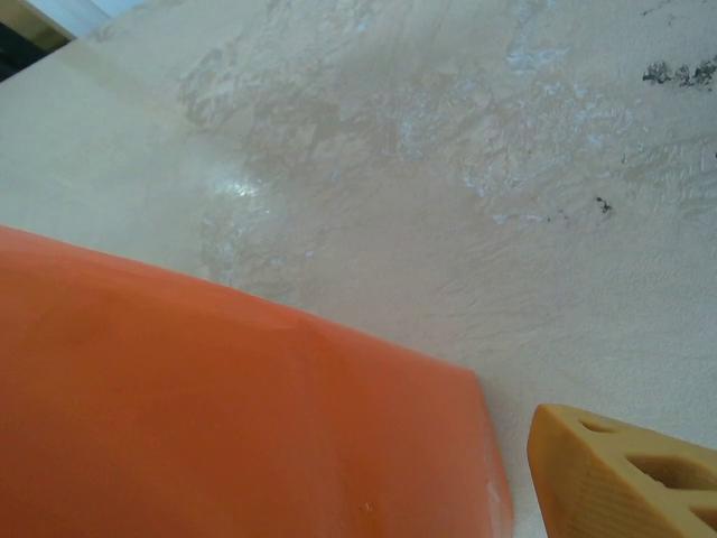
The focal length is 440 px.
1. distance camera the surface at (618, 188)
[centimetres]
Around 20.9 cm.
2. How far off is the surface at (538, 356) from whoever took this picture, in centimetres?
Around 20.5 cm.
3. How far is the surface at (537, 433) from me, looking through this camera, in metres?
Around 0.091 m.
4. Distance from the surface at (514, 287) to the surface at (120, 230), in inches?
Around 12.4 in.
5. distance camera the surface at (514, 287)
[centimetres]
Around 21.8 cm.
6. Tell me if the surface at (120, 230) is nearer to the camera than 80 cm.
Yep.
